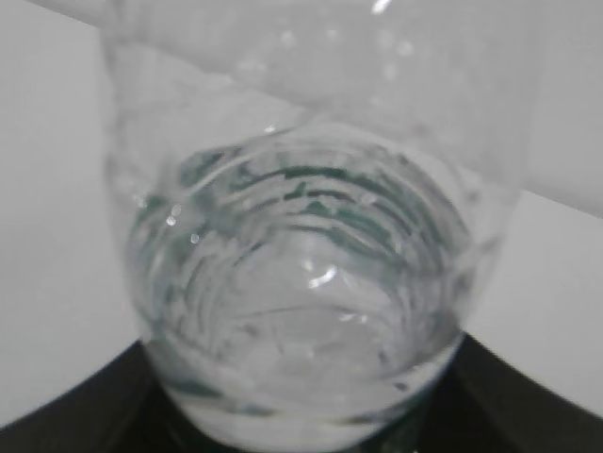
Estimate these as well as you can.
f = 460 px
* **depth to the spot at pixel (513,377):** 8.0 cm
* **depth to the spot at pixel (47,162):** 35.8 cm
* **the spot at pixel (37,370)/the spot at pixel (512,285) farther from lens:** The spot at pixel (512,285)
